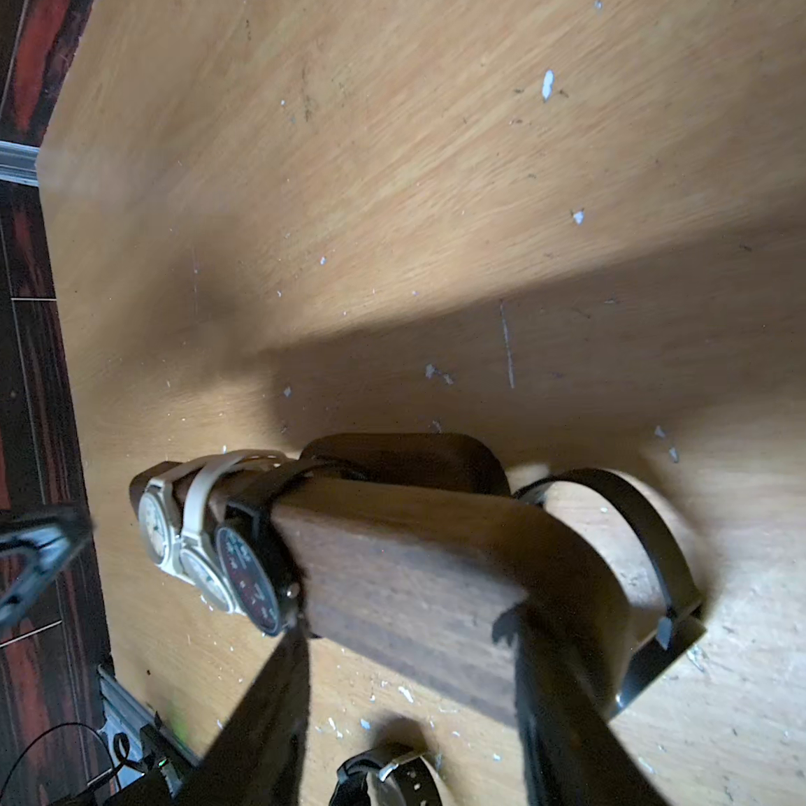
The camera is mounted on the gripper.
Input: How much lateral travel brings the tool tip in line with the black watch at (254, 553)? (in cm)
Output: The left/right displacement of the black watch at (254, 553) relative to the tool tip is 4.5 cm to the left.
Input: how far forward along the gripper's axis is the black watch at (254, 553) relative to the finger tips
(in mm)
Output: The approach depth from the fingertips to the black watch at (254, 553) is about 42 mm.
